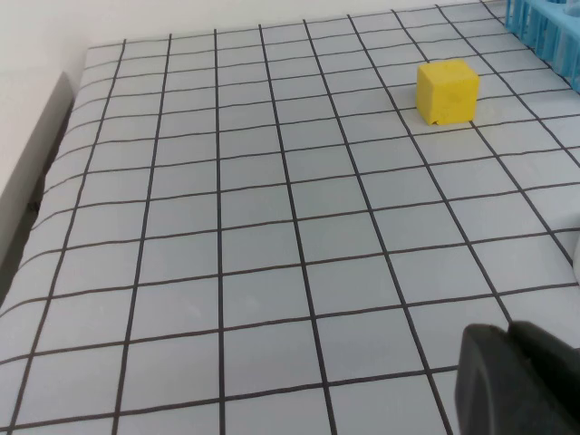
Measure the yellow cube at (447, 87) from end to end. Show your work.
Physical size ≈ 4.8 cm
Edges: (447, 61), (447, 123)
Apparent size = 123 - 61 = 62 px
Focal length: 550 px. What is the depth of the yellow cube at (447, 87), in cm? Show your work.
Depth = focal length · physical size / apparent size = 550 · 4.8 / 62 = 42.6 cm
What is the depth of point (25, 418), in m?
0.256
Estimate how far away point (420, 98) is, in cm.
43.9
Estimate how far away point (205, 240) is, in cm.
34.5
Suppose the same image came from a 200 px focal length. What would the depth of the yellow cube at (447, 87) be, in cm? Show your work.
Depth = focal length · physical size / apparent size = 200 · 4.8 / 62 = 15.5 cm
